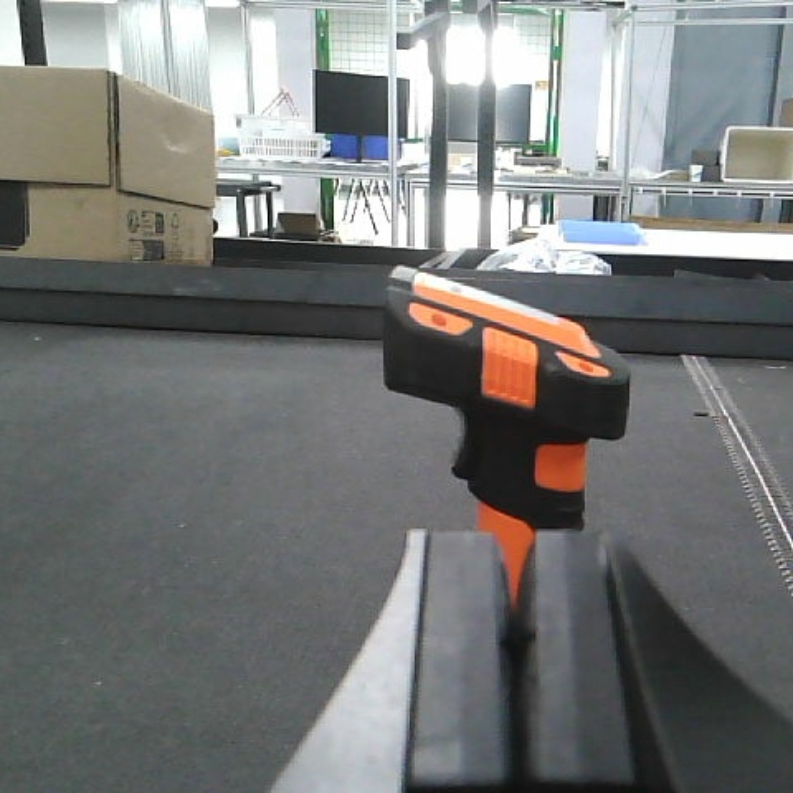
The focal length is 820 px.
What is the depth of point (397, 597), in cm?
10.2
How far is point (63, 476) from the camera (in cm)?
57.8
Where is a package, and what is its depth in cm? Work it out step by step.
Pixel: (101, 164)
Opposite edges: (94, 258), (102, 70)
Apparent size = sqrt((102 - 94)^2 + (258 - 70)^2) = 188 px
True size: about 21.7 cm
Distance from the camera = focal length * true size / apparent size = 820 * 21.7 / 188 = 94.6 cm
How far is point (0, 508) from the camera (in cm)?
52.9
